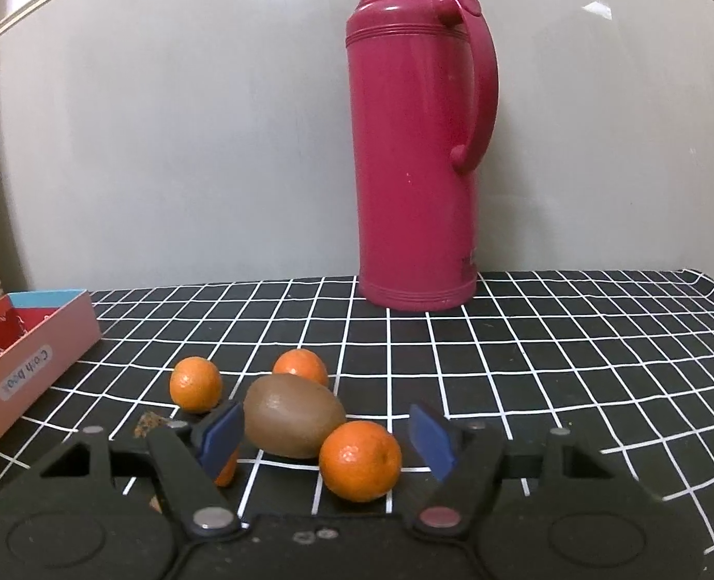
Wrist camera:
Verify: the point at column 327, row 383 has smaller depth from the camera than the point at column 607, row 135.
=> yes
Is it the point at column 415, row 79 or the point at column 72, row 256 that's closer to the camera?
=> the point at column 415, row 79
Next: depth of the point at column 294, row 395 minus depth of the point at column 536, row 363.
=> -8.4 centimetres
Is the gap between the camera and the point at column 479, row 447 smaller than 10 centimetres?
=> yes
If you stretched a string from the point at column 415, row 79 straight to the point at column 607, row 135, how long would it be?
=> 31.3 centimetres
